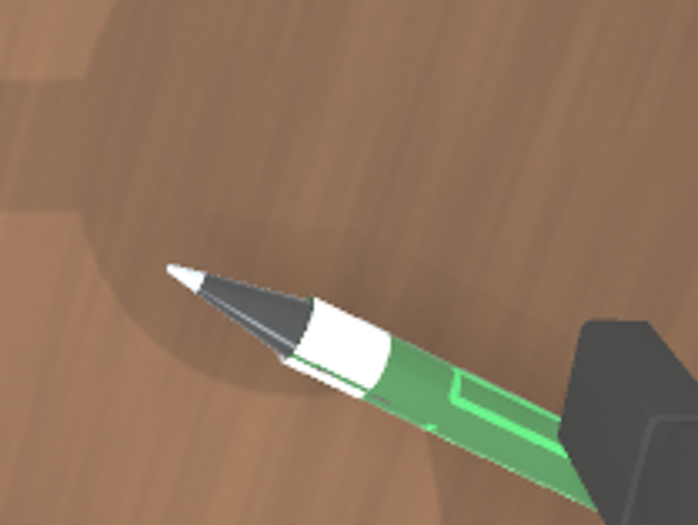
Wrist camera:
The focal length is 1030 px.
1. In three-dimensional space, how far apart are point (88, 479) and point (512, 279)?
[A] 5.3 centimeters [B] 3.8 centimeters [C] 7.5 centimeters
C
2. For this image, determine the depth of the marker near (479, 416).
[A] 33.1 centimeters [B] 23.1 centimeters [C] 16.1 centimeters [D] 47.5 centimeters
C
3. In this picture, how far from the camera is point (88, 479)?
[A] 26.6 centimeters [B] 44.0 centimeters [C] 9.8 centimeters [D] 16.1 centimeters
D
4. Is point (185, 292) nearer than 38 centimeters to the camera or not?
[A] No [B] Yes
B
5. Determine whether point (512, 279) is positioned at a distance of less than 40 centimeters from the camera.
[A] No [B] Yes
B
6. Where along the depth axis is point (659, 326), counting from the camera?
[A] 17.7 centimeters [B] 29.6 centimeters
A
